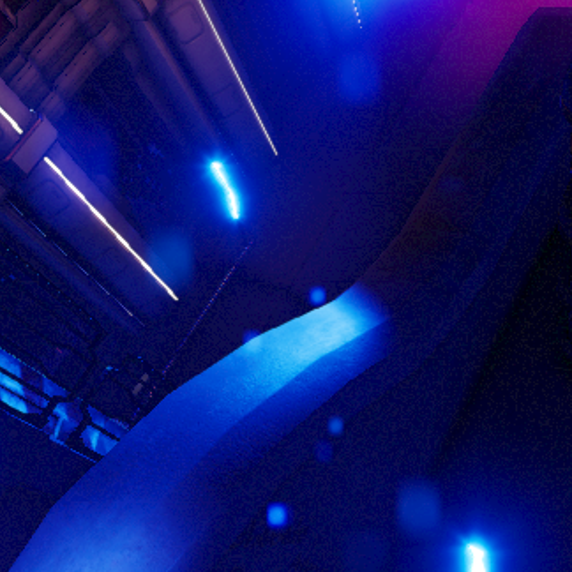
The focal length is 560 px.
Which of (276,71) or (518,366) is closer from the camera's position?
(518,366)

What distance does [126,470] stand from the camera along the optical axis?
504cm

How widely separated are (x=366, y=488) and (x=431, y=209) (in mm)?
4510

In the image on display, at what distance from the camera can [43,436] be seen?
5466 mm

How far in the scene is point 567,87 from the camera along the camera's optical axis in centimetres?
669

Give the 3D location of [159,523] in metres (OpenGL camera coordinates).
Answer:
(-1.09, -2.04, -4.59)

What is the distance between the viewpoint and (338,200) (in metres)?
13.6

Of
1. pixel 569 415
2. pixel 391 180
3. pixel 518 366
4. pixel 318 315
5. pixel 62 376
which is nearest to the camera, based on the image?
pixel 318 315

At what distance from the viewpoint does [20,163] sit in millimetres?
10182

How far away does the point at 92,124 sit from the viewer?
12611 millimetres

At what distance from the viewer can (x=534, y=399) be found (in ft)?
34.9

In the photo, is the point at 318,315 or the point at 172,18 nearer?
the point at 318,315

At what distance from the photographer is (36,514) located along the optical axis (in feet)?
19.4

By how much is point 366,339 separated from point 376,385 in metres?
0.58

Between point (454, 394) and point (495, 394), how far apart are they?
1253 mm

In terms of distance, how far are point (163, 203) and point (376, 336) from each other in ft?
29.3

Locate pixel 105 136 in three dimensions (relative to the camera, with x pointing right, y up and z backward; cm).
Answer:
(-382, 301, -1288)

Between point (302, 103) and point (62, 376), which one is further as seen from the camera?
point (302, 103)

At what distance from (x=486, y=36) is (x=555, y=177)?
5.96 metres

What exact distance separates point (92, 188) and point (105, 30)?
2940 mm

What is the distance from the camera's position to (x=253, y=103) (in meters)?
14.5

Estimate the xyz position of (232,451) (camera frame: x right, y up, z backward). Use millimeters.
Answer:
(-503, -1561, -5113)

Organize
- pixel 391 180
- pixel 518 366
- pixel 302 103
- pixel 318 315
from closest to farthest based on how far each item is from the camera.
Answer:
pixel 318 315 → pixel 518 366 → pixel 391 180 → pixel 302 103
